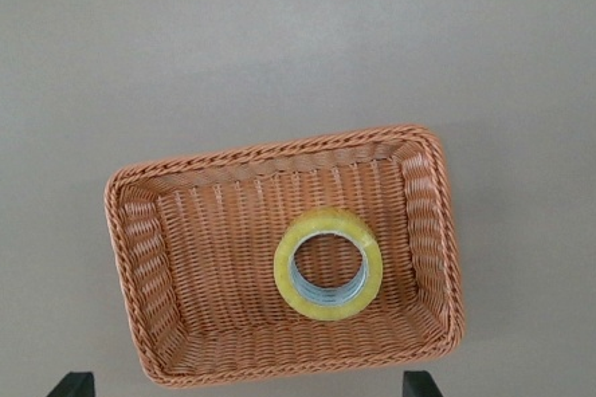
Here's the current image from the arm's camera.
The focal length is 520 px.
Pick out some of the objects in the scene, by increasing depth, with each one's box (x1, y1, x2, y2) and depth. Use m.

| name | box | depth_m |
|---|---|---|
| yellow tape roll | [274, 208, 383, 321] | 0.545 |
| brown wicker basket | [106, 125, 464, 388] | 0.591 |

